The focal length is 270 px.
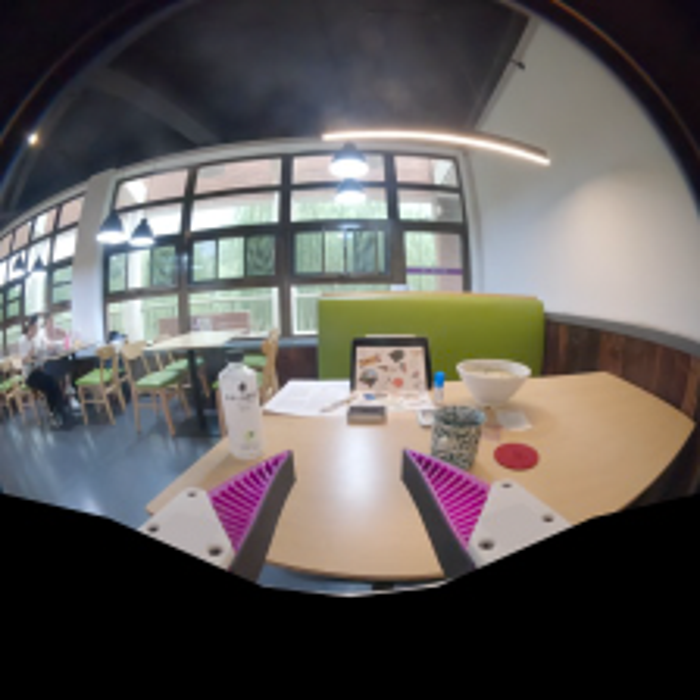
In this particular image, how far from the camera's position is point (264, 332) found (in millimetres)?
3109

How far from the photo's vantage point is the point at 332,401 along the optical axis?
739mm

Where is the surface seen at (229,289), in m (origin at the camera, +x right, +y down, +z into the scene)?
(-1.468, -0.715, 3.005)

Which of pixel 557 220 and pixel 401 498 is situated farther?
pixel 557 220

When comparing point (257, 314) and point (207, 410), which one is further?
point (257, 314)

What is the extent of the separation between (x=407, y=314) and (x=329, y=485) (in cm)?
111.9

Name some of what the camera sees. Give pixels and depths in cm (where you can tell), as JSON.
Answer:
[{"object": "upright framed card", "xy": [392, 370], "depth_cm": 84.1}, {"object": "small clear glass cup", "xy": [457, 429]}, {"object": "shallow white bowl", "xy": [492, 382], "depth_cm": 57.6}, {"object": "long pale wooden worktop", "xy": [345, 517], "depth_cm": 31.0}]

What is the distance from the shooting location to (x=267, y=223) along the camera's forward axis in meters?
2.93

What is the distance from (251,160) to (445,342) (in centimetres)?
326.5

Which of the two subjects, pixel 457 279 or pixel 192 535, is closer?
pixel 192 535

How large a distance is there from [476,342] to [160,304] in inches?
135.99

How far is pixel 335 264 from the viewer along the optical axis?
3.14 m

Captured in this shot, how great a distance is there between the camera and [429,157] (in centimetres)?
293.0

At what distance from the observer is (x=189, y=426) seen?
214.2 cm

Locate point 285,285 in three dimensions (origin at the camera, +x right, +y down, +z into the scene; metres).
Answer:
(-0.773, -0.734, 3.090)

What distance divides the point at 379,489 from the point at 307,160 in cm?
364.5

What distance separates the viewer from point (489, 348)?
1.37 m

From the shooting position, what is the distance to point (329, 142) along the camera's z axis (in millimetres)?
2681
